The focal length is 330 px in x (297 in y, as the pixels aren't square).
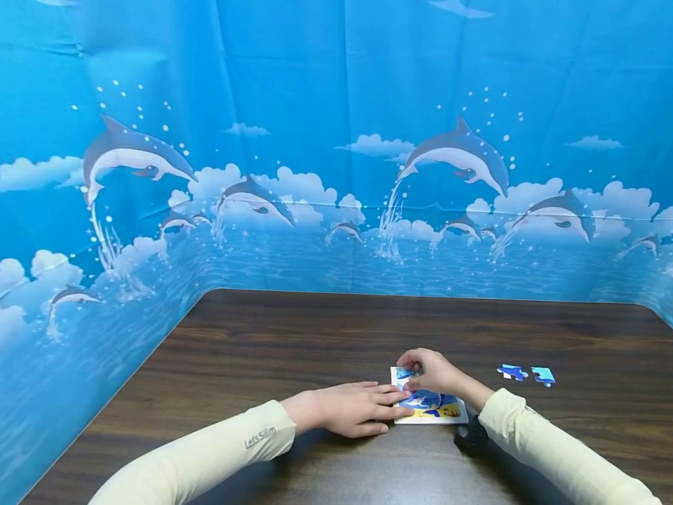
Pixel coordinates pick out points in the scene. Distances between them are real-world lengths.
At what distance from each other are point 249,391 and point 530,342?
50.7cm

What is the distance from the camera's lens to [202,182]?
683 mm

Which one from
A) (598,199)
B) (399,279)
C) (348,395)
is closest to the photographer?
(348,395)

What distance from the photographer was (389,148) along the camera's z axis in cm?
56.6

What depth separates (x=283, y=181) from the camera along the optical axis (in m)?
0.642

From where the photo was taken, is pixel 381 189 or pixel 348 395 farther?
pixel 381 189

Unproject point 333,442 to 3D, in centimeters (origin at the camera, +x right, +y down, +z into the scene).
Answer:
(-0.4, 29.6, 46.8)

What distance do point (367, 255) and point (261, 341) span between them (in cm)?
28.0

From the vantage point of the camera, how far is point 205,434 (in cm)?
36.6

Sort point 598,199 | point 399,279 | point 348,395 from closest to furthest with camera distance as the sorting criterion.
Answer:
point 348,395 → point 598,199 → point 399,279

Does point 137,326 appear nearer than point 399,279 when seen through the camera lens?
Yes

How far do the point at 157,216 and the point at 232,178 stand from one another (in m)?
0.156

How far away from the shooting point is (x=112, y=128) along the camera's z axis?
55.7 centimetres

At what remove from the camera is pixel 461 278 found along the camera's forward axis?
69.5 centimetres

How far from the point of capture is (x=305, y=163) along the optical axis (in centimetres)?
61.2

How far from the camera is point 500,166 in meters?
0.543

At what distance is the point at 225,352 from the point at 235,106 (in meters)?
0.485

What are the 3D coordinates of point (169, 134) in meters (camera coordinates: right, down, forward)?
(-0.290, -0.230, 0.617)

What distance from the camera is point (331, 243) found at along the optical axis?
27.67 inches

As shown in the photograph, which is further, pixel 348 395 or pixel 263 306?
pixel 263 306

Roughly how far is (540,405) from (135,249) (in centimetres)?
71.8

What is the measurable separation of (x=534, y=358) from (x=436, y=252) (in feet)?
0.912

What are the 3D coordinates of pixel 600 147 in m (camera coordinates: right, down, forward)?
(0.428, -0.191, 0.494)
